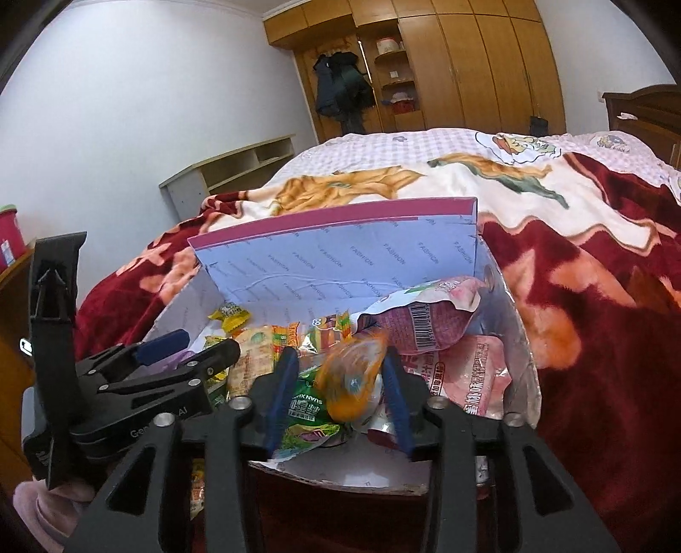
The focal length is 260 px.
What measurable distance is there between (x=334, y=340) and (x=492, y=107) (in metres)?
2.857

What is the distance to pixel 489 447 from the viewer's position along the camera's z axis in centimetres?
6.0

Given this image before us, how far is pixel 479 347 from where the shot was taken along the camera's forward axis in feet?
0.406

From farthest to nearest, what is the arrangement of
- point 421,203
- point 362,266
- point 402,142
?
1. point 402,142
2. point 362,266
3. point 421,203

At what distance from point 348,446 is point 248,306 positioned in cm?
19.3

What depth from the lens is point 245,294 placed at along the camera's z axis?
0.914 feet

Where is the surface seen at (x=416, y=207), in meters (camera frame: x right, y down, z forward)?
(0.052, -0.054, 0.169)

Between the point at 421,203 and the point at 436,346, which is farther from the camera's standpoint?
the point at 421,203

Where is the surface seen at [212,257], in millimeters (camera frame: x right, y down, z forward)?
(-135, -30, 251)

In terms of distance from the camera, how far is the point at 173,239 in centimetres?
45.4

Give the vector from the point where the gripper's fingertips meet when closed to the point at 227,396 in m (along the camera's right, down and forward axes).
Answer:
(-0.079, 0.039, 0.027)

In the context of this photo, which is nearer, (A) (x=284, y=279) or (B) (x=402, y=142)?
(A) (x=284, y=279)

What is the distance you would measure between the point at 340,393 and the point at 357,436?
4.1cm

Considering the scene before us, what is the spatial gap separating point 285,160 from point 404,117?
142.7cm

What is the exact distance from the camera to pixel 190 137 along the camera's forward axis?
4.633 feet

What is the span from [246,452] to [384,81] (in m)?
3.402

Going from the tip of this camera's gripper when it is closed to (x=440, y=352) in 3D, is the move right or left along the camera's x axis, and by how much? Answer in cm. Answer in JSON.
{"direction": "right", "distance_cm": 5.3}

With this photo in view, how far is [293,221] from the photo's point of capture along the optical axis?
0.205 m

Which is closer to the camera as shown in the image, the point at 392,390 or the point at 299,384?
the point at 392,390

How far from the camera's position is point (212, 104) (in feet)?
4.989

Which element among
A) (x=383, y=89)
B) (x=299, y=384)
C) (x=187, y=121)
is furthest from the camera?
(x=383, y=89)

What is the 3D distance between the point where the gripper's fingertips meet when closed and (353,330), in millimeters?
54

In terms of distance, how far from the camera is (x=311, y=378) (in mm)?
134

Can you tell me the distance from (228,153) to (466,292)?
1.647m

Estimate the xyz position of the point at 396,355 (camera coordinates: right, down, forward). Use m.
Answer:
(0.024, 0.029, 0.106)

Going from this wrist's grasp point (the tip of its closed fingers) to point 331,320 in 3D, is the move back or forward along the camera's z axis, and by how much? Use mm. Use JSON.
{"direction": "forward", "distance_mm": 62}

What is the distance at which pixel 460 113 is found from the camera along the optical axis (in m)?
1.984
